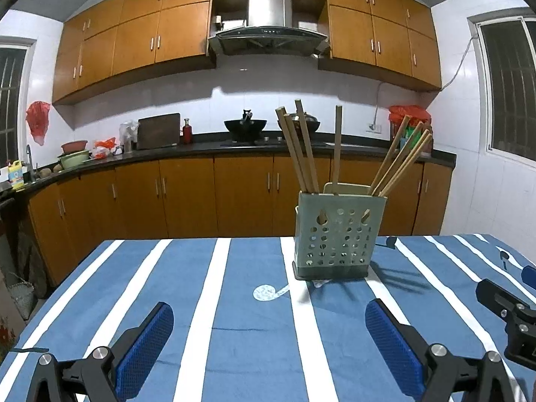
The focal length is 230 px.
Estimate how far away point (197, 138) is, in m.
1.801
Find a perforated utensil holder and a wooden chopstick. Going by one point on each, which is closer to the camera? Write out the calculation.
Perforated utensil holder: at (336, 228), depth ≈ 33.0 cm
Wooden chopstick: at (308, 154), depth ≈ 26.5 cm
Comparison: 26.5 < 33.0
Closer to the camera: wooden chopstick
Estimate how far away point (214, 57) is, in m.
1.438
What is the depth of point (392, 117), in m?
1.710
